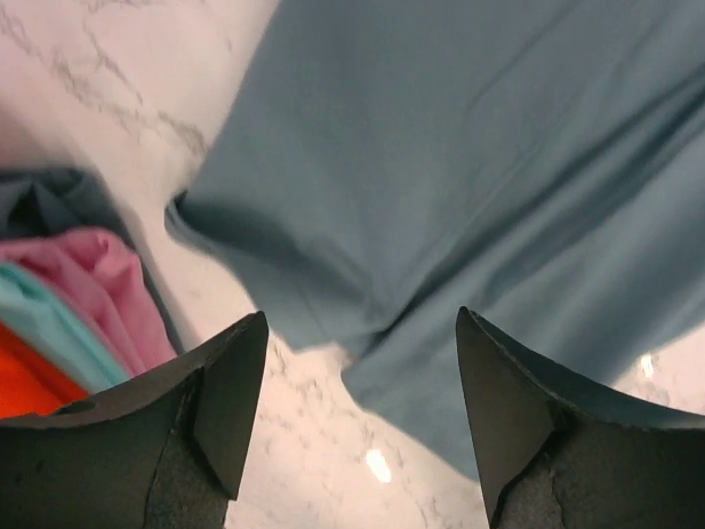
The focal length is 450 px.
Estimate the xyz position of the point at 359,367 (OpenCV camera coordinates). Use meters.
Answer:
(0.004, 0.061, 0.266)

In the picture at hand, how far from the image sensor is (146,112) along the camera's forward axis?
8.45 inches

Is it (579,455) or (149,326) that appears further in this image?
(149,326)

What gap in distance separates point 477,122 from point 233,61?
11.0cm

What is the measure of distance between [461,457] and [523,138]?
20.8 cm

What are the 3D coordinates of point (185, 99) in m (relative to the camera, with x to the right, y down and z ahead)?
(-0.077, -0.076, 0.209)

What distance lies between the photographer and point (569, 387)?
8.3cm

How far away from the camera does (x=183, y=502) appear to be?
8.3cm

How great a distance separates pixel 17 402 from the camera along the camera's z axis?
20.3cm

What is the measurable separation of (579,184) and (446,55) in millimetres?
83

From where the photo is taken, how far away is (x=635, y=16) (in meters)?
0.165

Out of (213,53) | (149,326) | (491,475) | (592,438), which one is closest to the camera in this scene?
(592,438)

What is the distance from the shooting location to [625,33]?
168 mm

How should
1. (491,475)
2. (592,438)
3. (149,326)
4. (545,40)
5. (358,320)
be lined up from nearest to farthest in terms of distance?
(592,438) → (491,475) → (545,40) → (358,320) → (149,326)

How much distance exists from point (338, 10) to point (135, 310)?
0.602 ft

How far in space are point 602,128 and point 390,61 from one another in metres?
0.095

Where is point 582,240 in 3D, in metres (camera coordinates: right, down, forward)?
(0.111, -0.012, 0.213)

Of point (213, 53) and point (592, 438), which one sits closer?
point (592, 438)

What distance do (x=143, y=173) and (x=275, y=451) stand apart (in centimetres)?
21.7

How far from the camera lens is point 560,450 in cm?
7.0

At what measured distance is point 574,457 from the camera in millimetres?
65

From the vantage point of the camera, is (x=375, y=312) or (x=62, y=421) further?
(x=375, y=312)

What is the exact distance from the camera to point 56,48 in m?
0.206
